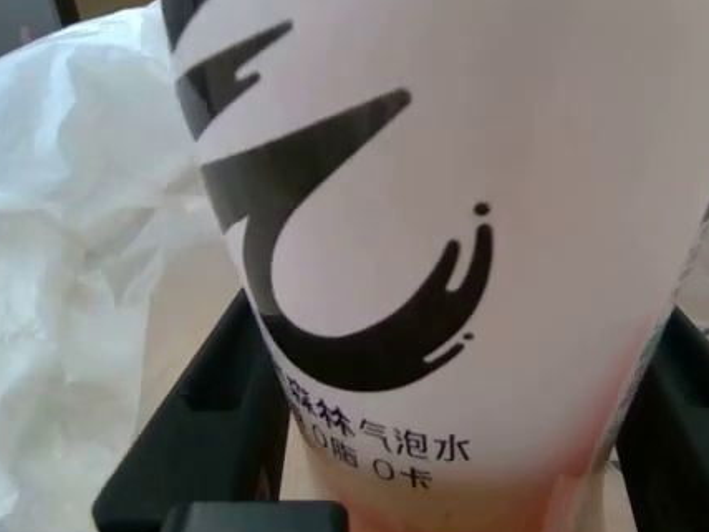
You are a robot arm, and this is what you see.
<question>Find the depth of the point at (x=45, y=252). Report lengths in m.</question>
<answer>That's 0.127m.</answer>
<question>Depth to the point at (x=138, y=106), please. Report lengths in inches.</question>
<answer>5.7in or so.</answer>
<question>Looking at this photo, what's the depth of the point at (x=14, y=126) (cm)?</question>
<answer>The point at (x=14, y=126) sits about 12.9cm away.</answer>
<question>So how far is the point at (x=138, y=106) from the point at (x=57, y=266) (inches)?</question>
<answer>It's about 1.8in.</answer>
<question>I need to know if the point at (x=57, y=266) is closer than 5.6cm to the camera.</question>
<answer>No.</answer>
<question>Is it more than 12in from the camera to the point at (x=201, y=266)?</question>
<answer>No.</answer>
